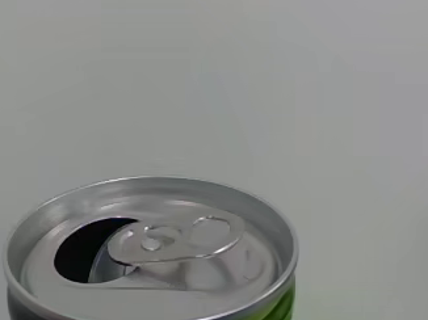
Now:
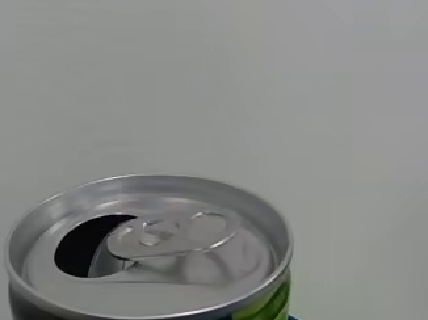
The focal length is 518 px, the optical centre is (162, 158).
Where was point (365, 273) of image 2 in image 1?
[381, 281]
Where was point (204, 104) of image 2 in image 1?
[227, 116]
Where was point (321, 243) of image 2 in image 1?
[337, 250]
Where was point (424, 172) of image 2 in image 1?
out of view
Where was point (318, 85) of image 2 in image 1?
[334, 100]
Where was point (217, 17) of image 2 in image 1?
[240, 37]
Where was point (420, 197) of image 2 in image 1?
out of view
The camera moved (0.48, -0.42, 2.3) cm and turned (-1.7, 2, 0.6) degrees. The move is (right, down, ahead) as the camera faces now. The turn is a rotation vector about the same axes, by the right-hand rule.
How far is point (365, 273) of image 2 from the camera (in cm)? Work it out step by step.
Same point in image 1: (381, 281)
Lens distortion: small
With the camera's turn undone = (381, 281) rotated by (1.7, -2, -0.6) degrees = (360, 261)
Disparity in y = 261 − 273 = -12 px
Pixels from centre = 261 − 158 = 103 px
Depth = (focal length × move down − pixels from centre × move ahead) ÷ disparity = (518 × (-0.42) − 103 × 2.3) ÷ (-12) = (-217.56 − 236.9) ÷ (-12) = -454.46 ÷ (-12) = 37.9 cm
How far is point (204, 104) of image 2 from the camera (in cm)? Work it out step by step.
Same point in image 1: (227, 116)
Lens distortion: small
With the camera's turn undone = (227, 116) rotated by (1.7, -2, -0.6) degrees = (208, 100)
Disparity in x = 208 − 204 = 4 px, too small to triangulate
Estimated depth ≈ 27.7 cm
